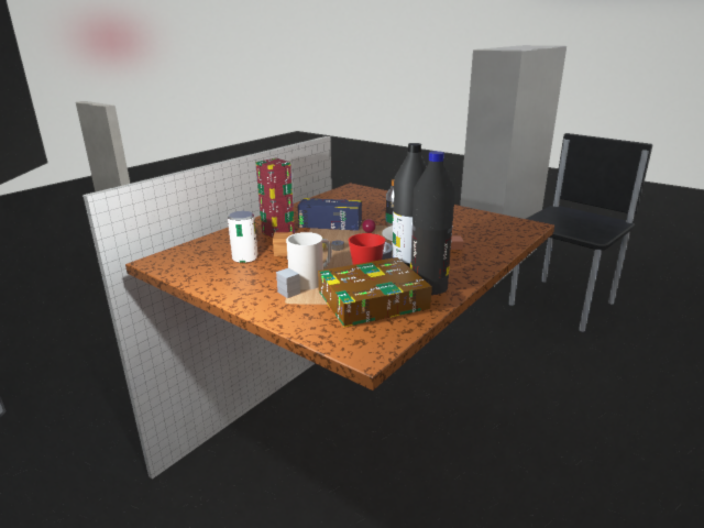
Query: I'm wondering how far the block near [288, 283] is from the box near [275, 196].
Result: Around 0.38 metres.
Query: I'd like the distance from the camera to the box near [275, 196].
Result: Estimated at 1.43 metres.
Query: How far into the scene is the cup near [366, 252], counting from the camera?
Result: Maybe 1.21 metres.
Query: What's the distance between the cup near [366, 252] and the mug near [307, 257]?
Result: Estimated: 0.15 metres.
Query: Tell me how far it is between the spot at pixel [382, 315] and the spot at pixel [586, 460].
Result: Around 1.18 metres.
